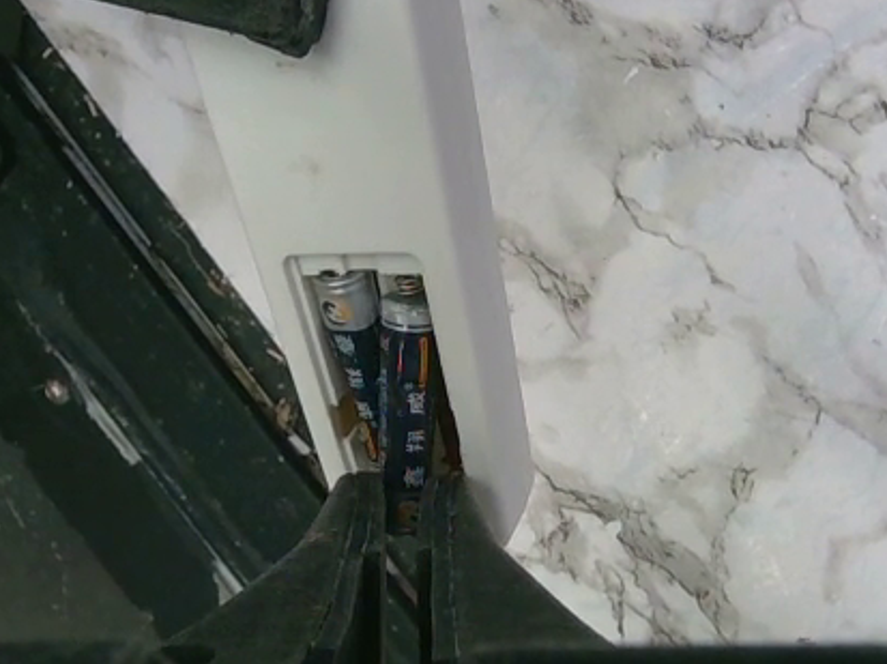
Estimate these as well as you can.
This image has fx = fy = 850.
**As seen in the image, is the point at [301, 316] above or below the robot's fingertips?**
above

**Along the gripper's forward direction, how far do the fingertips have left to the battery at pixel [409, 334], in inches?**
0.5

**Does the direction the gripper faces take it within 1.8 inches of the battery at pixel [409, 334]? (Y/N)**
Y

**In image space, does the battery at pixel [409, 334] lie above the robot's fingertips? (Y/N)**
Y

